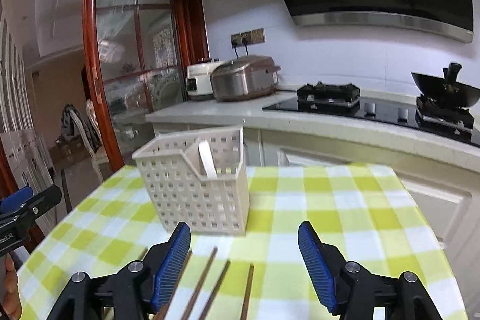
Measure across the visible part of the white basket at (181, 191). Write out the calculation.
Physical span: about 16.3 cm
Opposite edges: (186, 131), (196, 232)
Span in pixels = sqrt((196 - 186)^2 + (232 - 131)^2) = 101 px
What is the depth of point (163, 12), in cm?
108.5
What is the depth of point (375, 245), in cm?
25.1
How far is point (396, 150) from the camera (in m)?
0.395
